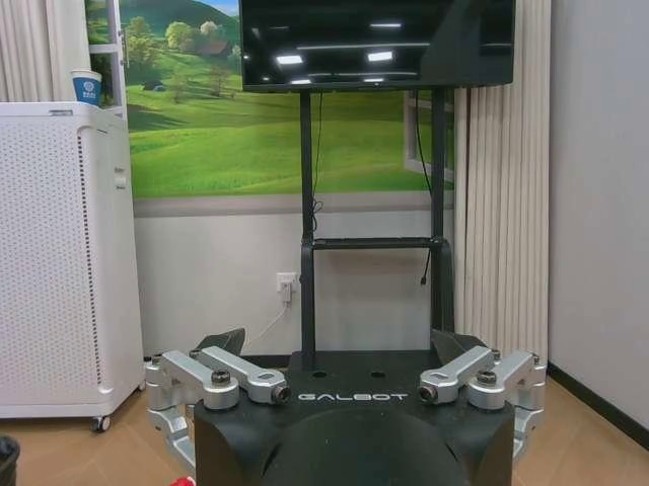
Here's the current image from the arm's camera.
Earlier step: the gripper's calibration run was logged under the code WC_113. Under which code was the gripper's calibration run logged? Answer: The calibration run was logged under the code WC_113.
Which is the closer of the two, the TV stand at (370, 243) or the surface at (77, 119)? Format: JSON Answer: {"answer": "surface at (77, 119)"}
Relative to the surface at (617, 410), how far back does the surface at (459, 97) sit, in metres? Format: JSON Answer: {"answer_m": 0.27}
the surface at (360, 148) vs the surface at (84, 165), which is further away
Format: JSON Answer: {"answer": "surface at (360, 148)"}
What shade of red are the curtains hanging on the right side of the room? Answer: The curtains on the right are not red; they are a cream or beige colour.
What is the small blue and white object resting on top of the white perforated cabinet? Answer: It is a cup.
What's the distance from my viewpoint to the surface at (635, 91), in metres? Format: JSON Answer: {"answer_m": 1.17}
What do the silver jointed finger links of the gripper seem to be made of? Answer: They seem to be made of metal.
